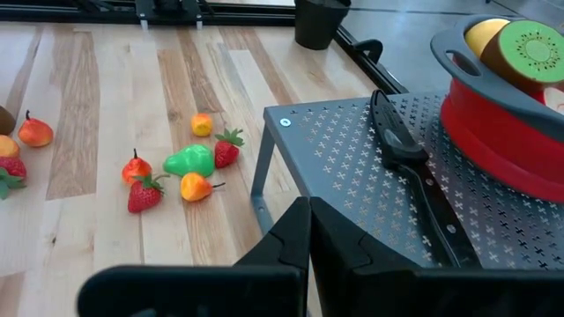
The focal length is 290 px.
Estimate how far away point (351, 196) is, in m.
0.20
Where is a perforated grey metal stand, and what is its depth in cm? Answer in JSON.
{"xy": [320, 132], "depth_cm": 24.1}
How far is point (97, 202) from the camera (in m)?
0.31
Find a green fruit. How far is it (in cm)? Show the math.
Position in the image: (192, 159)
Edge pixels: (166, 160), (213, 160)
Size in the image = 213 − 166 = 47 px
Actual size ≈ 5.8 cm
Distance = focal length × actual size ÷ size in the image = 290 × 5.8 ÷ 47 = 35.8 cm
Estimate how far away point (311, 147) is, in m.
0.23
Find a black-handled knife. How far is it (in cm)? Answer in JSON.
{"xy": [404, 154], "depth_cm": 22.1}
